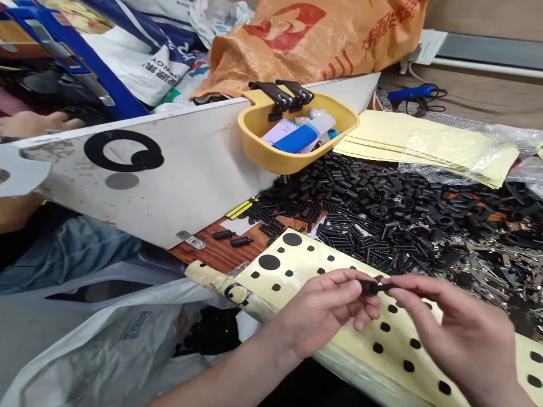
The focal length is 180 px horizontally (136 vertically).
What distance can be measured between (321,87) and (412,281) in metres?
1.26

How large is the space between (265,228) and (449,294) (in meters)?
0.31

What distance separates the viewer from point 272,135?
284 millimetres

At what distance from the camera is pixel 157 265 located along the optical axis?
2.683 ft

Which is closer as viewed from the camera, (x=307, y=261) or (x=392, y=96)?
(x=307, y=261)

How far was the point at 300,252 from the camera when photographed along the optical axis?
1.052 feet

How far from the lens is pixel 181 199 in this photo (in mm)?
317

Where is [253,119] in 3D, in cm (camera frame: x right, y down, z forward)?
(-2.3, -15.8, 26.6)

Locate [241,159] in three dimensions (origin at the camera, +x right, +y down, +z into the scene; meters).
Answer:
(-0.048, -0.102, 0.331)

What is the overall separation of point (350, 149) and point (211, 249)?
1.603 feet

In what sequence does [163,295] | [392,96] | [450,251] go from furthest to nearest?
[392,96]
[163,295]
[450,251]

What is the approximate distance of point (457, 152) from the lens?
1.167 ft

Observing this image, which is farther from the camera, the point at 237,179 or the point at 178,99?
the point at 178,99

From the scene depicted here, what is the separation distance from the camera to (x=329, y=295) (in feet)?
0.59

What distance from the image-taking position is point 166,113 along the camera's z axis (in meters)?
0.22

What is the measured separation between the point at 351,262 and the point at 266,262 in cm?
14.5

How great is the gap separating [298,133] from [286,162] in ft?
0.18

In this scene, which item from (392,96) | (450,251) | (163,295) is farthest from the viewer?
(392,96)

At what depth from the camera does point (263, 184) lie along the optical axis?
44.4 cm

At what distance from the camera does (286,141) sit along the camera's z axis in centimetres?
23.7

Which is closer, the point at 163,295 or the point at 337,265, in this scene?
the point at 337,265

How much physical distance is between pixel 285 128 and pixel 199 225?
28.2 cm

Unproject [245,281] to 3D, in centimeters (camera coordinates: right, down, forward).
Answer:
(-3.7, 16.2, 30.2)
